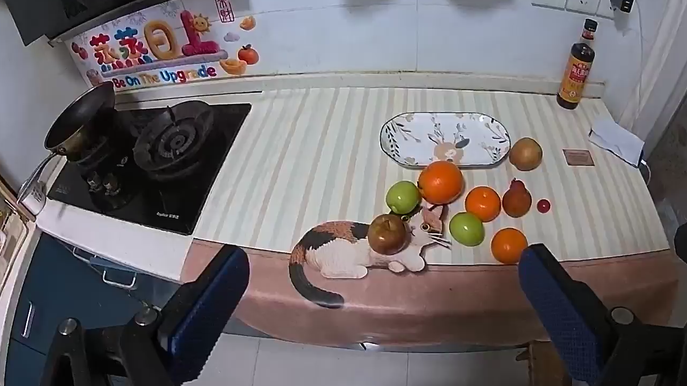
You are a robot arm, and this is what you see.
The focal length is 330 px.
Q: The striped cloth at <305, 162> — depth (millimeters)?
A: 692 millimeters.
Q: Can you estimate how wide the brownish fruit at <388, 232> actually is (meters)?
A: 0.066 meters.
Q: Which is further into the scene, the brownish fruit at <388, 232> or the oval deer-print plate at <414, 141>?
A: The oval deer-print plate.
